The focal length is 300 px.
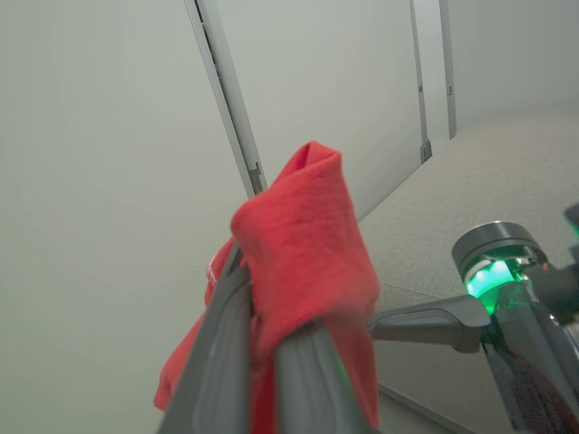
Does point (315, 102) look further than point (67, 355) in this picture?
Yes

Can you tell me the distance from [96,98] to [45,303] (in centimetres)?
35.8

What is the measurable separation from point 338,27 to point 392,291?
0.856m

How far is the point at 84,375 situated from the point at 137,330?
11.4 cm

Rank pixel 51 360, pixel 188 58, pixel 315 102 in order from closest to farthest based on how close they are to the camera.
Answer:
pixel 51 360, pixel 188 58, pixel 315 102

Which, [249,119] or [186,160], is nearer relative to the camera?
[186,160]

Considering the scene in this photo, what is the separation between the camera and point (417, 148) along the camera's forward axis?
1.494m

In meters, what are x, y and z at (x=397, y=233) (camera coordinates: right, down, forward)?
(0.203, 0.030, 0.569)

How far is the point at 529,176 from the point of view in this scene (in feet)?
1.959

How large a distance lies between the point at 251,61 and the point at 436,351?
2.306ft

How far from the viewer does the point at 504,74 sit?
3.901 feet

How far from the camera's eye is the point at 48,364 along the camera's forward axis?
465mm

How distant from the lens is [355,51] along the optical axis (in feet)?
3.321

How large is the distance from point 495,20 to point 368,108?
60.3cm

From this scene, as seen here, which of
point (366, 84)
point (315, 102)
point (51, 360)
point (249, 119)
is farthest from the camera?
point (366, 84)

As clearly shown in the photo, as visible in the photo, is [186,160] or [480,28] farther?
[480,28]

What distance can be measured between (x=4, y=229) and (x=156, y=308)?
11.99 inches

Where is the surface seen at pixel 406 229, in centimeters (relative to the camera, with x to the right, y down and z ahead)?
(22.0, 2.2, 57.0)

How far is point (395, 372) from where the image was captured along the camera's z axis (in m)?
0.521

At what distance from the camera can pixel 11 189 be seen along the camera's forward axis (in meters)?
0.404

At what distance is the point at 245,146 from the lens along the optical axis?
2.404 ft

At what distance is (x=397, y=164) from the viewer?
4.472ft

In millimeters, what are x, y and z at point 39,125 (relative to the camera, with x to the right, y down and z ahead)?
(-391, -144, 420)
